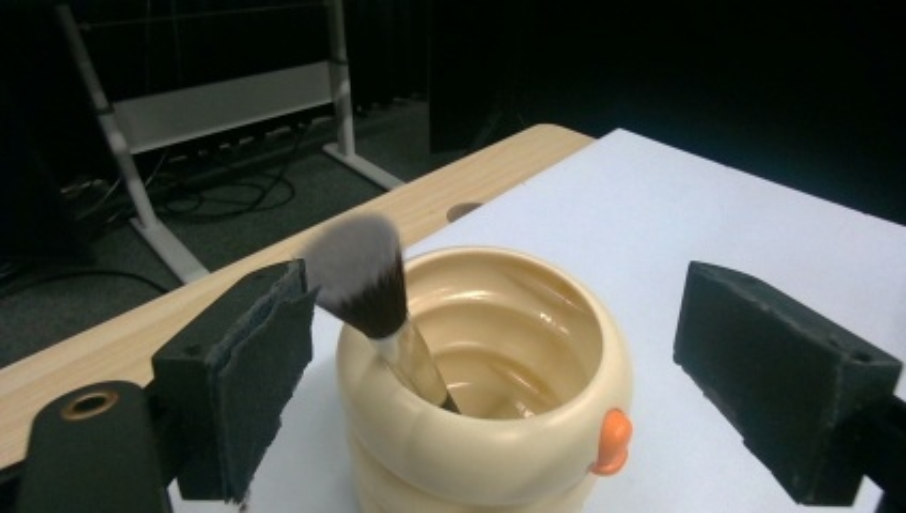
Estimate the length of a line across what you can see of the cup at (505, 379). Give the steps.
Physical span ≈ 9.5 cm
Opposite edges: (338, 379), (631, 379)
Span in pixels = 631 - 338 = 293 px
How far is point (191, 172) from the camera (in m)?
1.753
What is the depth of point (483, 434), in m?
0.129
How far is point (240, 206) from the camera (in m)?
1.594
